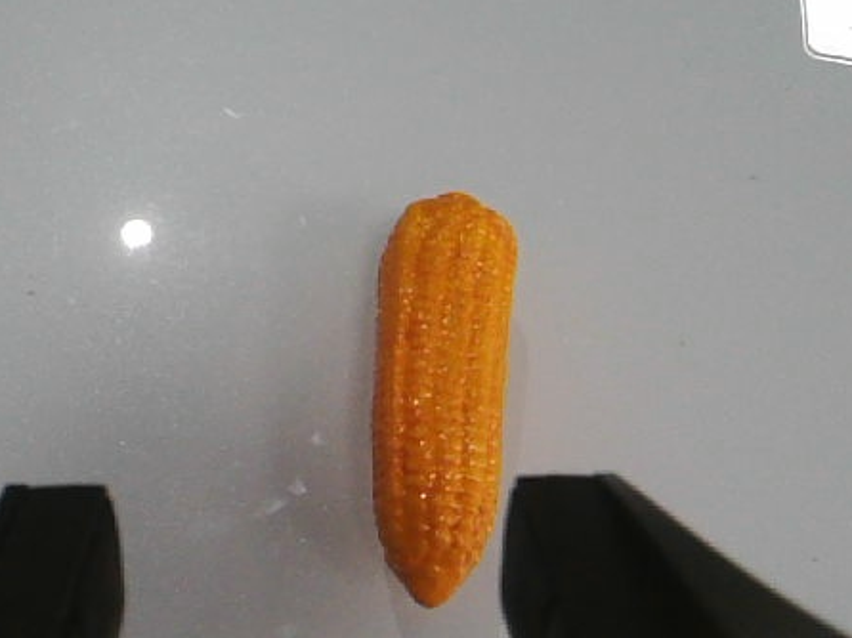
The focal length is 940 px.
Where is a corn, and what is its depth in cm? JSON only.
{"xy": [446, 396], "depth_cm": 28.8}
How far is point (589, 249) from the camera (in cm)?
36.0
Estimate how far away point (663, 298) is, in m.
0.350
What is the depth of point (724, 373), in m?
0.337
